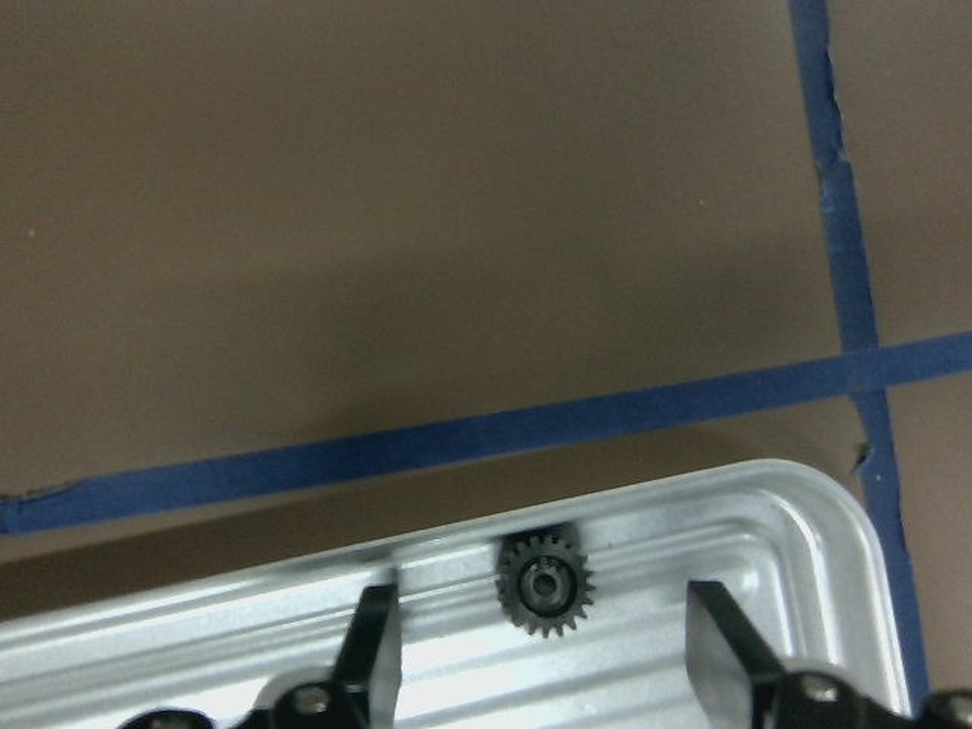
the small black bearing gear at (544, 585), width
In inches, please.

0.8 inches.

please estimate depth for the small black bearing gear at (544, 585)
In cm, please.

15.5 centimeters.

